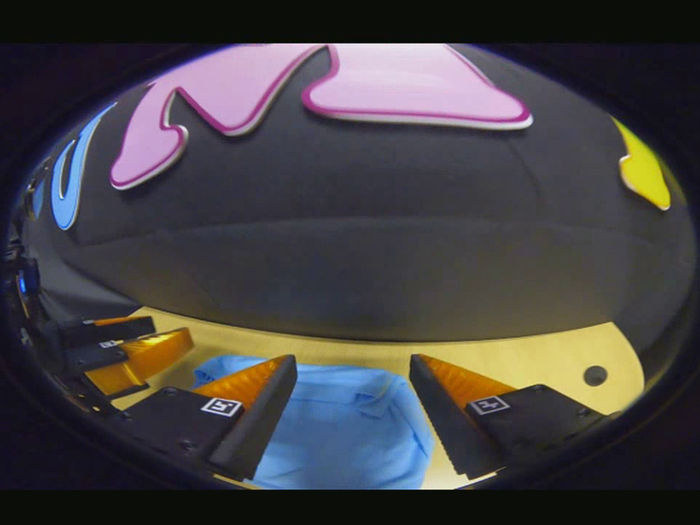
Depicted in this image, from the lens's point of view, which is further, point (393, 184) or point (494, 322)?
point (494, 322)

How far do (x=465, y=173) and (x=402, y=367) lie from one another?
0.269m

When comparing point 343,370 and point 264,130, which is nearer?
point 264,130

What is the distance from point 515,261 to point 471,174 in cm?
10.7

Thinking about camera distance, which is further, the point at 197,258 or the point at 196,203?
the point at 197,258

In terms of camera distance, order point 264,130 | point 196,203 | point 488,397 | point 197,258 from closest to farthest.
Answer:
point 488,397, point 264,130, point 196,203, point 197,258

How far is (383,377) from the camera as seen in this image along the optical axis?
236 mm

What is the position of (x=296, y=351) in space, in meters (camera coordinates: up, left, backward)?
(-0.153, 0.083, -0.309)

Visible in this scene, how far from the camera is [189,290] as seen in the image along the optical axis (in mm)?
287

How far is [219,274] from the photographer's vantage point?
243mm

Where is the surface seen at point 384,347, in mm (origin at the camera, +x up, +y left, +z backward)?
(-141, -51, -301)

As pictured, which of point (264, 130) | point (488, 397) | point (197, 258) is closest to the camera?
point (488, 397)

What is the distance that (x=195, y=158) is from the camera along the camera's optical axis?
13.6 cm

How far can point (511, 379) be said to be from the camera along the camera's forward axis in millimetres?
185

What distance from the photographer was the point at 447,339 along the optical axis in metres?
0.282

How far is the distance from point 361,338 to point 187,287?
29.9 centimetres

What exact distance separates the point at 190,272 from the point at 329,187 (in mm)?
246

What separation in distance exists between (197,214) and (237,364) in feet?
0.791

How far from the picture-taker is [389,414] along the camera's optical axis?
0.187 m

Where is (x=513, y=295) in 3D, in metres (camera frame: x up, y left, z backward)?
(-0.038, -0.188, -0.195)

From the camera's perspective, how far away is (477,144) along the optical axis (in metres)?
0.109

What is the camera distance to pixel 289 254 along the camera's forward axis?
0.670 feet

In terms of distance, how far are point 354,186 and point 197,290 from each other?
0.971ft
